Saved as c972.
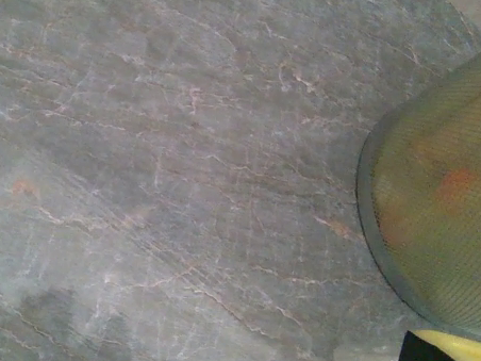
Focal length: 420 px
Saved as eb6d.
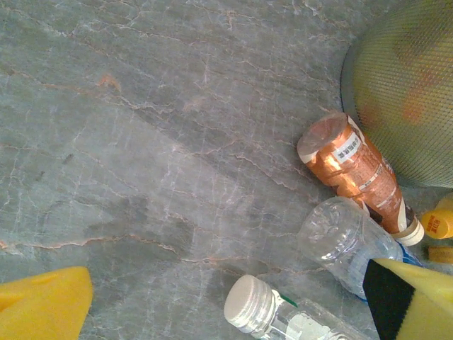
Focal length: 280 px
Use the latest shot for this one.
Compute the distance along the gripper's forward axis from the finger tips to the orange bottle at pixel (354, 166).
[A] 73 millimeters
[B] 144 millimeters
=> [B] 144 millimeters
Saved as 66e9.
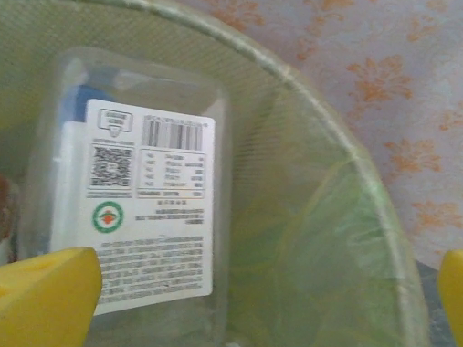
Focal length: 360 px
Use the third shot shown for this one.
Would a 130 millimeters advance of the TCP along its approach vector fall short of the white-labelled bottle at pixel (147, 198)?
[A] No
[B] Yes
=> [A] No
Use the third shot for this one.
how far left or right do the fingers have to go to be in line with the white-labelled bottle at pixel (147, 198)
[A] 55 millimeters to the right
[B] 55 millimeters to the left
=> [B] 55 millimeters to the left
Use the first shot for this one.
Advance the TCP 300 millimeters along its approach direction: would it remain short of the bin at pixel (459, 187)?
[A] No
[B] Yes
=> [A] No
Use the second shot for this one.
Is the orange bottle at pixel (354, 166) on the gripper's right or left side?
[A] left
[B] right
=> [B] right
